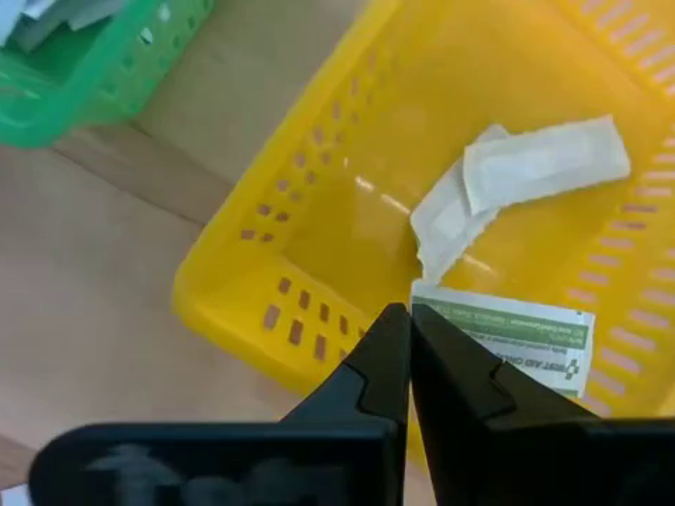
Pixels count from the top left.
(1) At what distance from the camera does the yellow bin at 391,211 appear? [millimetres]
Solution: The camera is 150 millimetres from the yellow bin at 391,211.
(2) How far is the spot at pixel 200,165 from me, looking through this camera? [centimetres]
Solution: I'd estimate 14.4 centimetres.
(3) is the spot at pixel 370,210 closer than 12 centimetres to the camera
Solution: No
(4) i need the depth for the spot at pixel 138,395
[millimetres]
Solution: It's 146 millimetres away.
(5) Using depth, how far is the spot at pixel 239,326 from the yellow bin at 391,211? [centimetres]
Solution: Best guess: 7.2 centimetres.
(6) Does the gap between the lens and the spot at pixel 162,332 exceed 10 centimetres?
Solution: Yes
